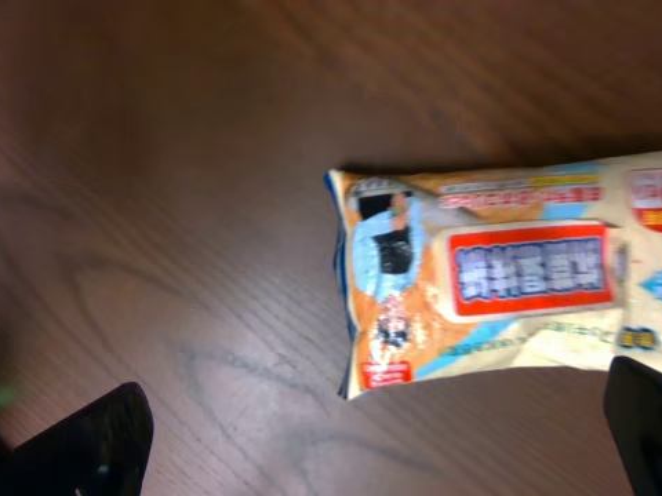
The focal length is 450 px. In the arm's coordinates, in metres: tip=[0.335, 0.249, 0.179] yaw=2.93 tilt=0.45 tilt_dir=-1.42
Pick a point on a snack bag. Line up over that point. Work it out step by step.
Snack bag: pixel (574, 263)
Where the gripper would land: (411, 311)
Gap right in the picture ≈ 0.082 m
Gap up in the picture ≈ 0.026 m
Picture right, in the arm's axes = (cos(yaw), sin(yaw)) = (cos(2.93), sin(2.93)) = (-0.978, 0.210)
Picture up, in the arm's axes = (-sin(yaw), cos(yaw)) = (-0.210, -0.978)
Move = gap right * picture right + gap up * picture up = 0.082 * (-0.978, 0.210) + 0.026 * (-0.210, -0.978) = (-0.086, -0.008) m
Goal = tip + move = (0.335, 0.249) + (-0.086, -0.008) = (0.249, 0.241) m
Length of the move = sqrt((-0.086)^2 + (-0.008)^2) = 0.086 m
Lined up to begin with (within 0.02 m)? 0.086 >= 0.02, so no
